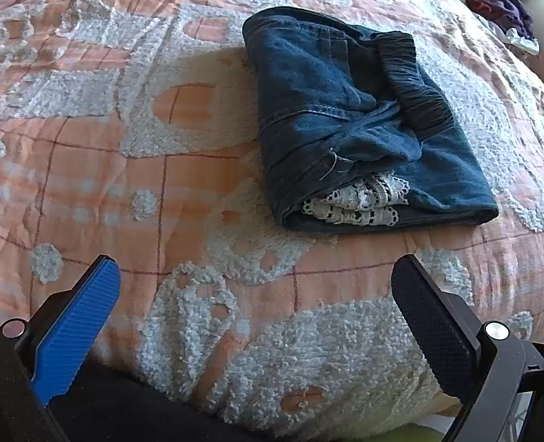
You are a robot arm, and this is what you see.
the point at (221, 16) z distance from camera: 31 centimetres
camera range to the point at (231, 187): 20 centimetres
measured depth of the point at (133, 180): 19 centimetres
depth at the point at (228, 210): 20 centimetres
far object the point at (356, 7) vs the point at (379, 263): the point at (356, 7)
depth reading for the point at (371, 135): 17 centimetres
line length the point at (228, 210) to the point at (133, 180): 6 centimetres
